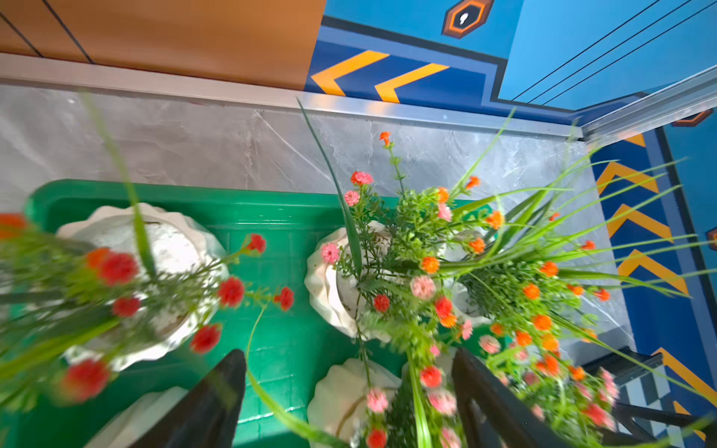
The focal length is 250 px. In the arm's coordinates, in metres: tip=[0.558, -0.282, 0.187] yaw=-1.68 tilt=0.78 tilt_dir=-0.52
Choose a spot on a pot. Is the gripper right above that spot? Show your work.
Pot: pixel (341, 395)
Spot straight below the gripper: (289, 314)
Gap right in the image ~ 0.037 m
Gap up in the image ~ -0.054 m
Image right, in the arm's axes = (cos(yaw), sin(yaw)) = (cos(-1.68), sin(-1.68)) = (-0.109, -0.994)
Image up, in the arm's axes = (-sin(yaw), cos(yaw)) = (0.994, -0.109)
Move = gap right * image right + gap up * image up = 0.037 * (-0.109, -0.994) + (-0.054) * (0.994, -0.109) = (-0.058, -0.031) m
Target = tip + move = (0.558, -0.282) + (-0.058, -0.031) = (0.500, -0.313) m
Distance to move = sqrt((-0.058)**2 + (-0.031)**2) = 0.066 m
Lined up (within 0.02 m)? 0.066 >= 0.02, so no
